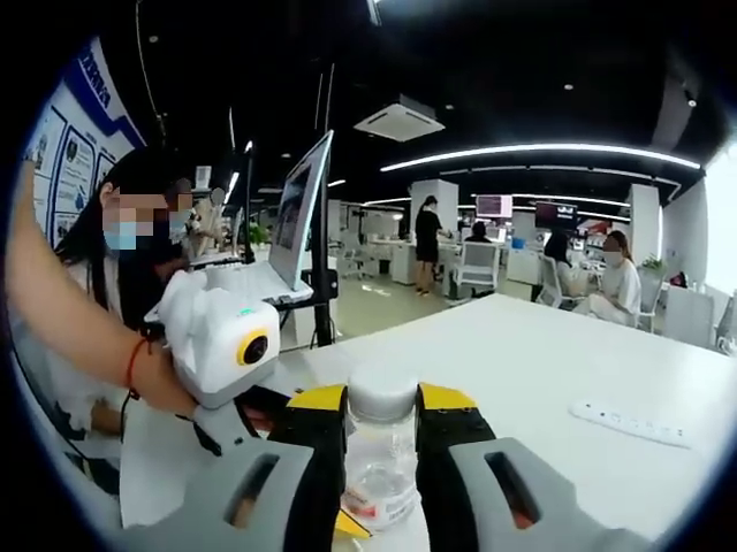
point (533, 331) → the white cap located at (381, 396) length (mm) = 619
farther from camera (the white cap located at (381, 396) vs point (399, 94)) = point (399, 94)
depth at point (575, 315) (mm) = 651
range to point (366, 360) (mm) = 439
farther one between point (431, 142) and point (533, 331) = point (431, 142)
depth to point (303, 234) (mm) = 320
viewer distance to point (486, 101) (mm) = 2210
